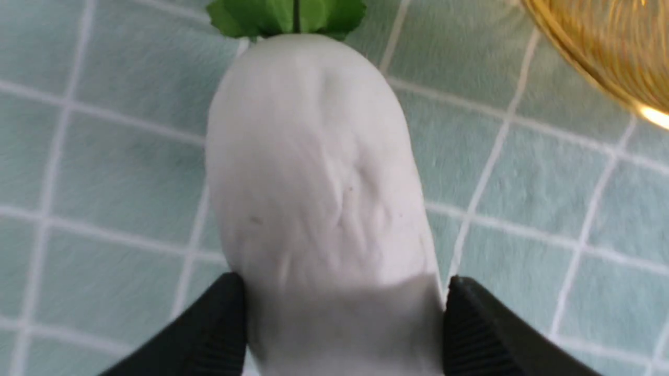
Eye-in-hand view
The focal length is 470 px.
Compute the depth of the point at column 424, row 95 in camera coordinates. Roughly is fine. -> Roughly 0.17 metres.
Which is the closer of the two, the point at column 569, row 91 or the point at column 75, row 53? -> The point at column 75, row 53.
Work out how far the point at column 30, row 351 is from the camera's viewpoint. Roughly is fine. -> Roughly 0.16 metres.
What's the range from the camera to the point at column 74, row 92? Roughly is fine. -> Roughly 0.15 metres.
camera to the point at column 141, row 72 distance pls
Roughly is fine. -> Roughly 0.16 metres.
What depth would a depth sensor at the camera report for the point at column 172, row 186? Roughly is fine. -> Roughly 0.16 metres.
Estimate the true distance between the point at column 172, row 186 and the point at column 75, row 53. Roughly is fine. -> Roughly 0.05 metres.
